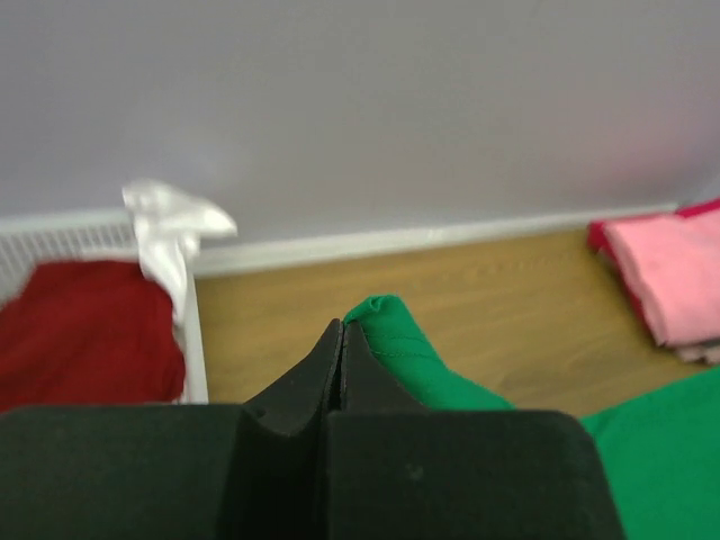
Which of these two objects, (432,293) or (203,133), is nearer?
(203,133)

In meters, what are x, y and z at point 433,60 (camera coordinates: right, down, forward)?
(0.075, -0.229, 0.465)

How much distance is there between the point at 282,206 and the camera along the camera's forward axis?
0.578m

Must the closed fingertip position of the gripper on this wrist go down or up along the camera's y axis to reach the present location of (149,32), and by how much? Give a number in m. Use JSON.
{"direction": "up", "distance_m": 0.224}

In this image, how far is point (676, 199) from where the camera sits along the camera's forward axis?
0.854m

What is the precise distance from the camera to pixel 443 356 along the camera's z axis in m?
0.541

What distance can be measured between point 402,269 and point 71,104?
414 mm

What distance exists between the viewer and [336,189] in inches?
22.89

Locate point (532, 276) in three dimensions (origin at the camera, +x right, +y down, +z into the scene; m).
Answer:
(0.250, 0.001, 0.647)

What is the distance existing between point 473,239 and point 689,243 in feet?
1.006

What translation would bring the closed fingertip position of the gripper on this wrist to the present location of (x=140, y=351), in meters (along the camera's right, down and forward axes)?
(-0.189, 0.048, 0.235)

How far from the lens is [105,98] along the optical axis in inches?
15.81

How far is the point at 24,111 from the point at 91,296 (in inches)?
7.04

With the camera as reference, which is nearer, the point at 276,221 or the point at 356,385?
the point at 356,385

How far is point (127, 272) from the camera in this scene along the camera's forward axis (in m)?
0.413

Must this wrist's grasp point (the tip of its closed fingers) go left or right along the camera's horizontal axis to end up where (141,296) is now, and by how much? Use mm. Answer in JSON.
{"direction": "left", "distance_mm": 197}

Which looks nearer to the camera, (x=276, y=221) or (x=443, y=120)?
(x=443, y=120)

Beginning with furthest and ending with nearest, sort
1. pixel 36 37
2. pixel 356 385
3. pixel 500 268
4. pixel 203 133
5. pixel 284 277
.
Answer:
1. pixel 500 268
2. pixel 284 277
3. pixel 203 133
4. pixel 36 37
5. pixel 356 385

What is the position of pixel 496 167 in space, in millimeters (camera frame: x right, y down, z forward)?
(193, -156, 633)

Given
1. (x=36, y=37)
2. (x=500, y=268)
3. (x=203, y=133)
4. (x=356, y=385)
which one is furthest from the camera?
(x=500, y=268)

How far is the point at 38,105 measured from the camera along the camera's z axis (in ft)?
1.280

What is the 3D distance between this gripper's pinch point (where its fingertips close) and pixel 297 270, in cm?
44.3

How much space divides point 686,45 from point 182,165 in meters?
0.629

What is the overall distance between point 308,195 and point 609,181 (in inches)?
20.32

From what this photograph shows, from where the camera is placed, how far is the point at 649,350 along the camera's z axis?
0.597 metres

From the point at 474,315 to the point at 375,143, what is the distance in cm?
25.7

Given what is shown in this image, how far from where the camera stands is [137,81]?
39.8cm
